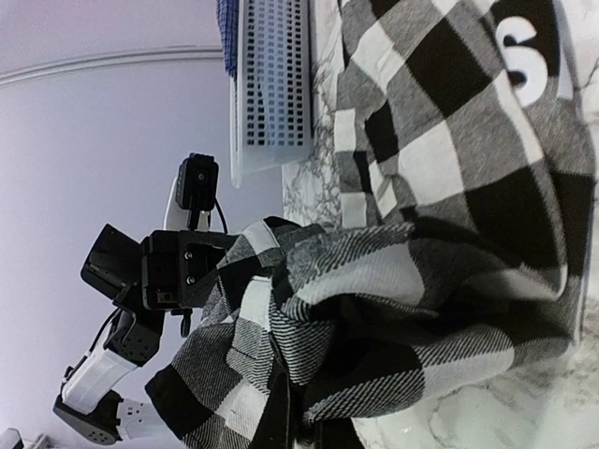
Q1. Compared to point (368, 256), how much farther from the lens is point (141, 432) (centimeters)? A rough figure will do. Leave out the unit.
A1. 34

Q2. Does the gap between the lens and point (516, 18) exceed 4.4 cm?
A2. Yes

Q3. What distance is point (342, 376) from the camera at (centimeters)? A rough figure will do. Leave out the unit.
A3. 8

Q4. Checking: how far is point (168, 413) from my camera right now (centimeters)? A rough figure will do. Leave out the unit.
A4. 11

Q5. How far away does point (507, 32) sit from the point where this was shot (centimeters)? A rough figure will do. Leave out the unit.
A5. 10

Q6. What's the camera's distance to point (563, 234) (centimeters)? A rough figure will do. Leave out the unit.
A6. 9

